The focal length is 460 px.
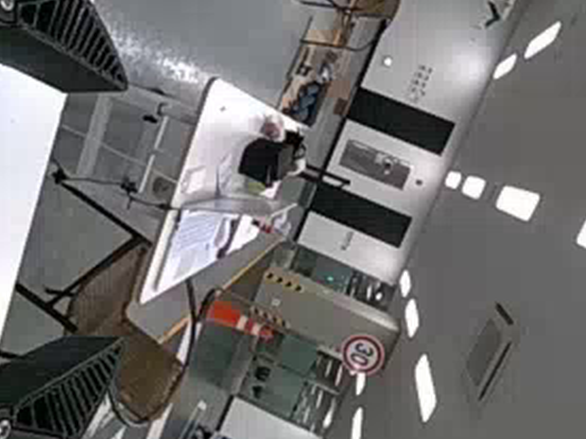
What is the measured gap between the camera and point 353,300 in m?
8.156

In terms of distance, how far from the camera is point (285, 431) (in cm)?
919.7

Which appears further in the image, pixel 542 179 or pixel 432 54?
pixel 432 54

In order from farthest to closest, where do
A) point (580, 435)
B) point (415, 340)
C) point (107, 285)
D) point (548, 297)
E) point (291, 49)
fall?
point (415, 340) > point (291, 49) > point (548, 297) > point (580, 435) > point (107, 285)

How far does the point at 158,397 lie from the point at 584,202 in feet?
10.940

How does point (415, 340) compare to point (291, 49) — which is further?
point (415, 340)

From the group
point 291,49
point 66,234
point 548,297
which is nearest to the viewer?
point 66,234

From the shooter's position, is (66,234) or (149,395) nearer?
(149,395)

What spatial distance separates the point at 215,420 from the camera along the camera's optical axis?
9.179m

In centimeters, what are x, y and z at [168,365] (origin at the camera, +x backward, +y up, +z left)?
(-184.0, -58.7, 49.6)

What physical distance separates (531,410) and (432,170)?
20.343 ft

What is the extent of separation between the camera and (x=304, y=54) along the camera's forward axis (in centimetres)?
451.8

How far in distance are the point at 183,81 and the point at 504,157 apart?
480.4 cm

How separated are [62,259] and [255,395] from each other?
8165 millimetres

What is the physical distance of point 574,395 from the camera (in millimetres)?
2692

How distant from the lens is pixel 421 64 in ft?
28.040

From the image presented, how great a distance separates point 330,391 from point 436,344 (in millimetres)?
4504

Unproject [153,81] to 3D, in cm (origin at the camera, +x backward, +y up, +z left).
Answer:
(-223.6, 67.7, 68.0)

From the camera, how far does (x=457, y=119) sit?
8609mm

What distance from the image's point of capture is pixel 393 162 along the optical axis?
8776mm

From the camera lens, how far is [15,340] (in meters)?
2.060

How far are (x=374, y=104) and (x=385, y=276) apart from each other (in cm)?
331.7

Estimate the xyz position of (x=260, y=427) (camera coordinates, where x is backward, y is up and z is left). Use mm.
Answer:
(-9193, -4160, 655)
